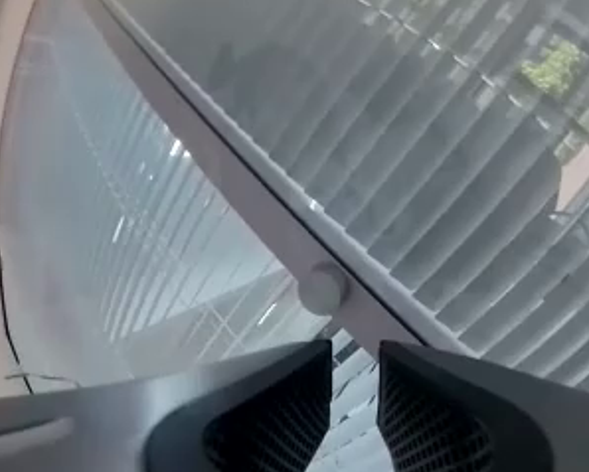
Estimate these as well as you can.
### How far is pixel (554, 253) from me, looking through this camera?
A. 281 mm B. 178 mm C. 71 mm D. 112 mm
D

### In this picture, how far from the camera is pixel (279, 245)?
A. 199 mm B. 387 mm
A

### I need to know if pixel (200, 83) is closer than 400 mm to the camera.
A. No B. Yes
B

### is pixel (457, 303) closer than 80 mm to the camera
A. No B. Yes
A

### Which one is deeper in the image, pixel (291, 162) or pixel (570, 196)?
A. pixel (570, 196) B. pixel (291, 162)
B

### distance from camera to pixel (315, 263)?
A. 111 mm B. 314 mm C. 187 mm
C

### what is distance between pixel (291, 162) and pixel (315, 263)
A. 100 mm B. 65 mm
B

